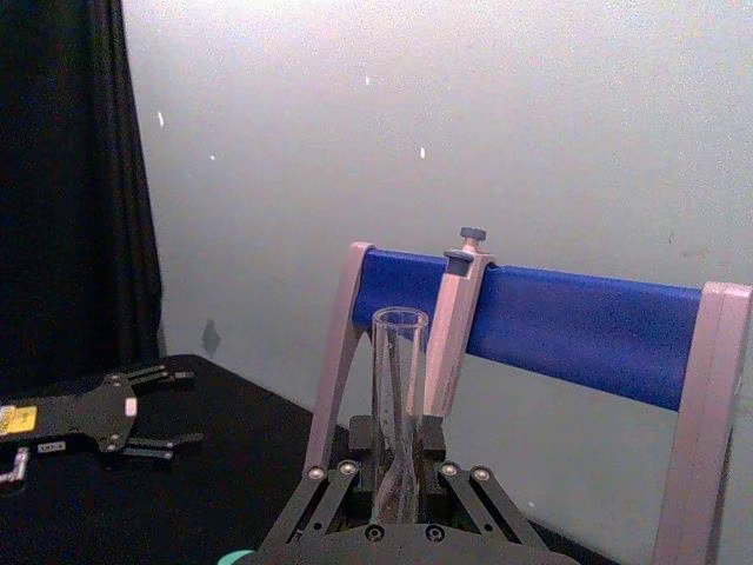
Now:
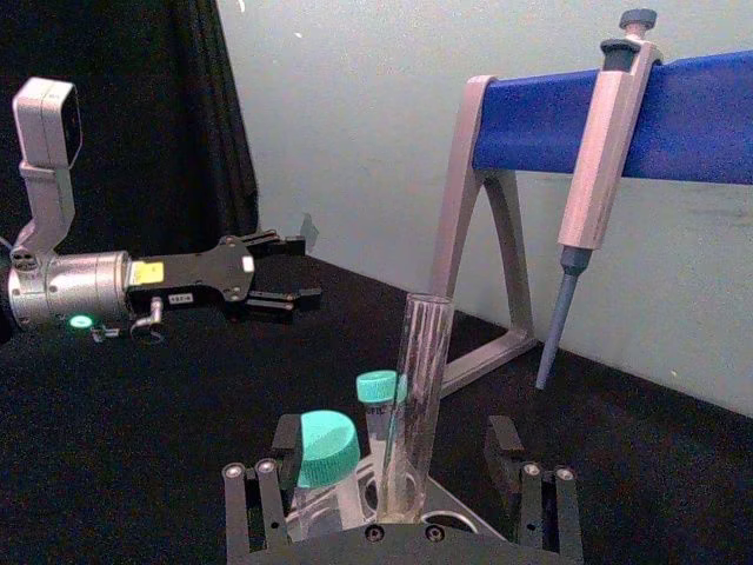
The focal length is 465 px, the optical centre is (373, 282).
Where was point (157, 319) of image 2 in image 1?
[20, 474]
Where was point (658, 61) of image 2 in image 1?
[491, 264]
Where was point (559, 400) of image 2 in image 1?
hidden
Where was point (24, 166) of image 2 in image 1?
out of view
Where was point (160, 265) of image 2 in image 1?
[33, 410]
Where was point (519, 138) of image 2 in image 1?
[390, 303]
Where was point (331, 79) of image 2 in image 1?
[240, 201]
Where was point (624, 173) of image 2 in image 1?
[467, 351]
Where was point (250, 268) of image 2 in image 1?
[132, 412]
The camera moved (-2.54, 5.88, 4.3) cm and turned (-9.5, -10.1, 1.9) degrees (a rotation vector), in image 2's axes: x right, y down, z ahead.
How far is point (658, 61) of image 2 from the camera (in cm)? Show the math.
Match in image 1: (491, 264)
Lens distortion: small
Without the rotation = (491, 264) rotated by (9.5, 10.1, -1.9) degrees = (585, 176)
Parallax in y = 176 − 61 = 115 px
Pixels from centre = 176 − 282 = -106 px
Depth = (focal length × move down − pixels from centre × move ahead) / parallax = (465 × 5.88 − (-106) × 4.3) / 115 = (2734.2 − (-455.8)) / 115 = 3190 / 115 = 27.7 cm
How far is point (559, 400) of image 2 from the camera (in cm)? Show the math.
Match in image 1: hidden, so can't triangulate
Depth ≈ 41.0 cm
